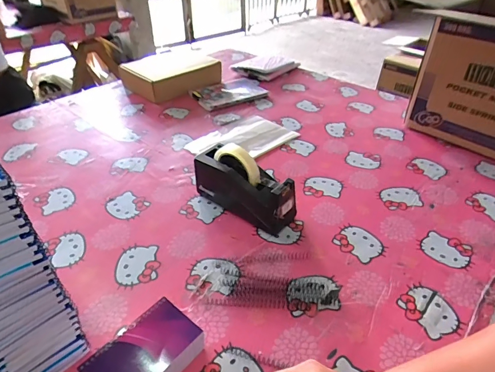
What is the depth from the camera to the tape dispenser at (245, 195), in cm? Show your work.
Opposite edges: (195, 156), (295, 215)
Real size parallel to the image plane ≈ 22.3 cm
Size in pixels = √((295 − 195)² + (215 − 156)²) = 116 px
Focal length ≈ 350 px
Depth = focal length × real size ÷ size in pixels = 350 × 22.3 ÷ 116 = 67.3 cm
